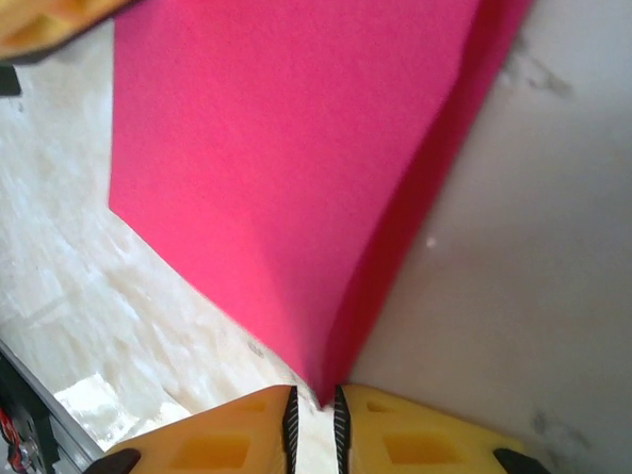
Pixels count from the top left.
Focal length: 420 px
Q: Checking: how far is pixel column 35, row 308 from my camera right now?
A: Seen from the camera, pixel column 35, row 308 lies at a depth of 0.227 m.
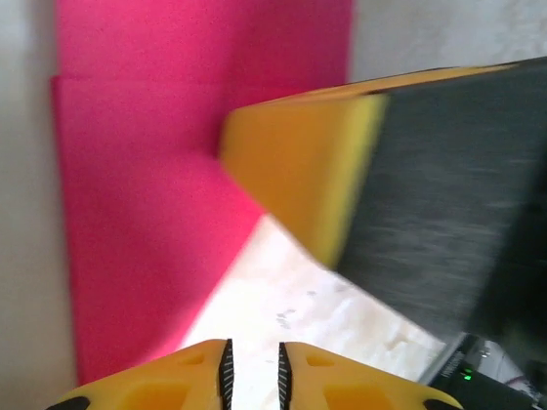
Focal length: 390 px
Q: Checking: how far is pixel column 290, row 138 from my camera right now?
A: Seen from the camera, pixel column 290, row 138 lies at a depth of 0.080 m.
